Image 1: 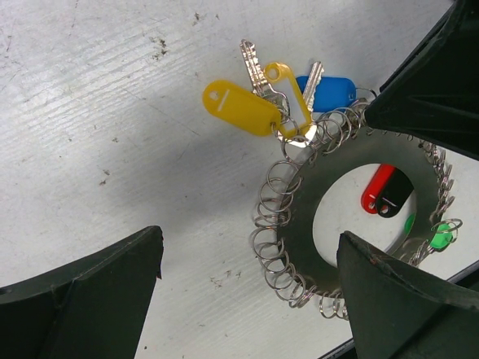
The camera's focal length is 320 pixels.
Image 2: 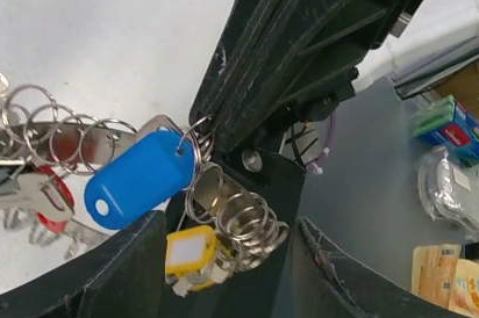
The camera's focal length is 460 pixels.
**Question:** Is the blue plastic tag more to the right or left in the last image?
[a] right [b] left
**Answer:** b

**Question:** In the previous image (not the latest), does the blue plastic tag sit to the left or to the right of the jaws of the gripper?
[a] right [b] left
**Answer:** a

